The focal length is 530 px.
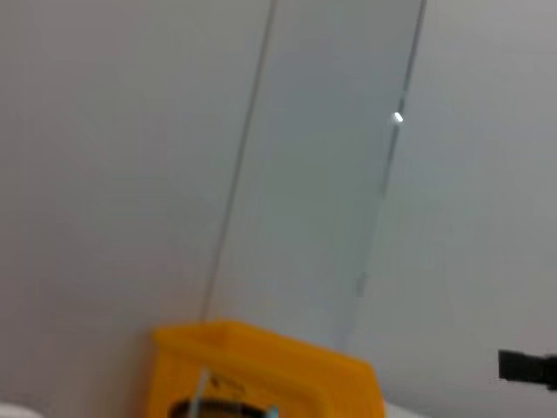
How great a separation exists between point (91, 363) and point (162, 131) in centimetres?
22.2

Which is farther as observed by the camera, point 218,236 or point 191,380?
point 218,236

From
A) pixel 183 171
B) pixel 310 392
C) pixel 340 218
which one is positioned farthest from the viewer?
pixel 340 218

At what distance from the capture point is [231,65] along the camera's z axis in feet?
1.853

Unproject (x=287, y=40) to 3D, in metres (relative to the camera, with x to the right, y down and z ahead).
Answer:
(0.018, -0.204, 0.635)

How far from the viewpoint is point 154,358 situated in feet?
1.785

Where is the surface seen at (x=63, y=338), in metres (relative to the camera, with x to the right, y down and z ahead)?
(-0.177, 0.108, 0.454)

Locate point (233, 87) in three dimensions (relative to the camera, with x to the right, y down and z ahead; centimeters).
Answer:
(-4.2, -13.4, 57.2)

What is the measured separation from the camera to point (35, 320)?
429mm

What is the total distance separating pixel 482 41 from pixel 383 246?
37.3 cm

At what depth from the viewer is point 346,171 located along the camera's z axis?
80.9 cm

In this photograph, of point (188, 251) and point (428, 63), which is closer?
point (188, 251)

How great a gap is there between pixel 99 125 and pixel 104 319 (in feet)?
0.571

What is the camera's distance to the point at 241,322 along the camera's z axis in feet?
2.012

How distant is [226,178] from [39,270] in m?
0.227

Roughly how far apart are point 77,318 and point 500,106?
0.711 meters

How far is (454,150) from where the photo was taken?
2.864 ft

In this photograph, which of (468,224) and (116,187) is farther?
(468,224)

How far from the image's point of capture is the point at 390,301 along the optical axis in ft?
2.903

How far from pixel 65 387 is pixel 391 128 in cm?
65.8

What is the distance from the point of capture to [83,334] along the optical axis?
46.9 centimetres

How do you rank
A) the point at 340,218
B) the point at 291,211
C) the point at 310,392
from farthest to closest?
the point at 340,218, the point at 291,211, the point at 310,392

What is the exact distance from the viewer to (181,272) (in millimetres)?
555
